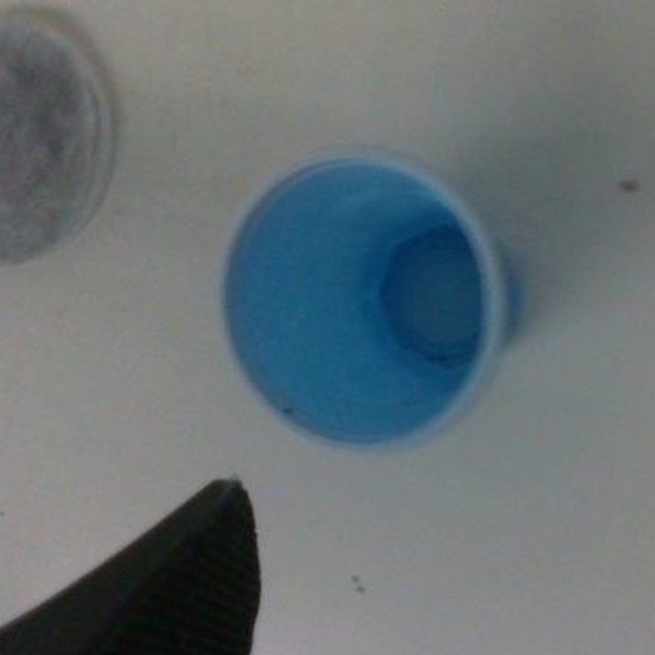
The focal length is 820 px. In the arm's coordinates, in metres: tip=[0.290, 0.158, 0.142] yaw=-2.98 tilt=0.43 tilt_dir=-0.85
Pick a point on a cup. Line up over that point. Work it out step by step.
Cup: at (370, 299)
Going straight down, the gripper lands at: (585, 443)
Error right in the image ≈ -0.067 m
Error up in the image ≈ 0.044 m
Image right, in the arm's axes = (cos(yaw), sin(yaw)) = (cos(-2.98), sin(-2.98)) = (-0.987, -0.161)
Image up, in the arm's axes = (-sin(yaw), cos(yaw)) = (0.161, -0.987)
Move = error right * image right + error up * image up = -0.067 * (-0.987, -0.161) + 0.044 * (0.161, -0.987) = (0.073, -0.033) m
Goal = tip + move = (0.290, 0.158) + (0.073, -0.033) = (0.363, 0.125) m
Distance to move = sqrt(0.073^2 + (-0.033)^2) = 0.080 m
Already lined up (within 0.02 m)? 0.080 >= 0.02, so no
